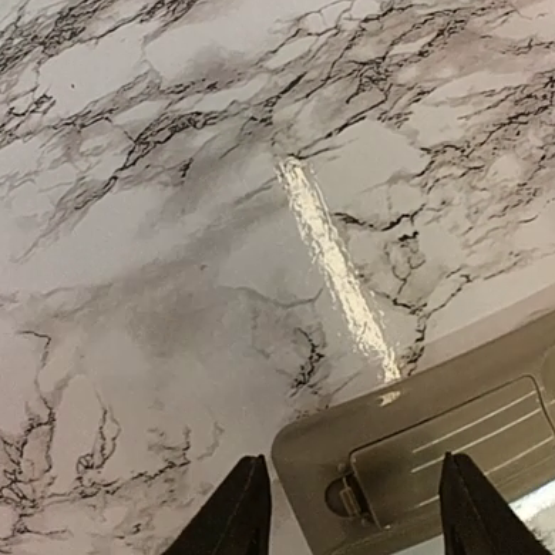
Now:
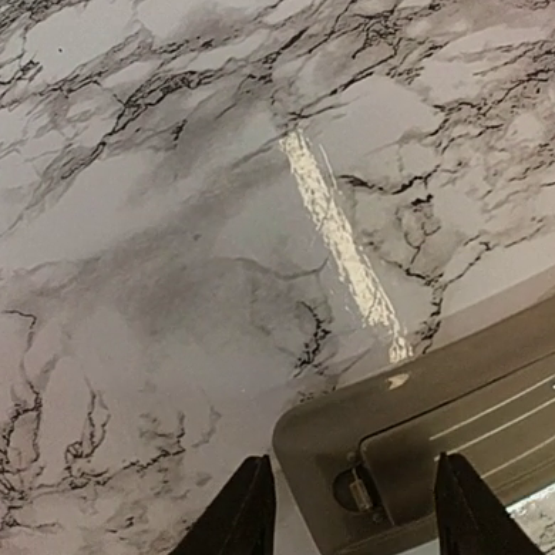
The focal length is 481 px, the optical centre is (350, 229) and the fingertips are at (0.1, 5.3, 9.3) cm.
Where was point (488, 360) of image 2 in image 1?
[468, 381]
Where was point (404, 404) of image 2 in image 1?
[391, 420]
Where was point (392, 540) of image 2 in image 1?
[380, 542]
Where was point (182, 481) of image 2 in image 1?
[187, 491]
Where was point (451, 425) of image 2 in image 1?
[432, 439]
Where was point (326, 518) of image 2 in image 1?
[319, 523]
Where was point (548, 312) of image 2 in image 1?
[523, 338]
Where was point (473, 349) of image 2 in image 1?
[454, 371]
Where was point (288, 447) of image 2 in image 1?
[285, 459]
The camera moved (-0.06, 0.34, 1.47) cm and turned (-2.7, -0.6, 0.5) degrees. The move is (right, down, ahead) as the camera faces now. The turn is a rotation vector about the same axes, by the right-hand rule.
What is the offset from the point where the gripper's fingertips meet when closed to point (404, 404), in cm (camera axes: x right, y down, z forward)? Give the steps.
Match in image 1: (391, 420)
Lens distortion: too large to triangulate
Estimated depth ≈ 11.0 cm
Right of the camera ≈ 1.3 cm
Down from the camera ≈ 4.2 cm
Offset = (right, down, depth) − fingertips = (1.3, 4.2, 11.0) − (0.1, 5.3, 9.3) = (1.2, -1.1, 1.7) cm
Between the fingers? no
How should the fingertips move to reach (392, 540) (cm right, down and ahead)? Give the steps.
Match in image 1: (380, 542)
Lens distortion: too large to triangulate
Estimated depth ≈ 10.2 cm
Right of the camera ≈ 1.0 cm
Down from the camera ≈ 7.7 cm
Offset = (right, down, depth) − fingertips = (1.0, 7.7, 10.2) − (0.1, 5.3, 9.3) = (0.9, 2.4, 0.9) cm
Between the fingers? no
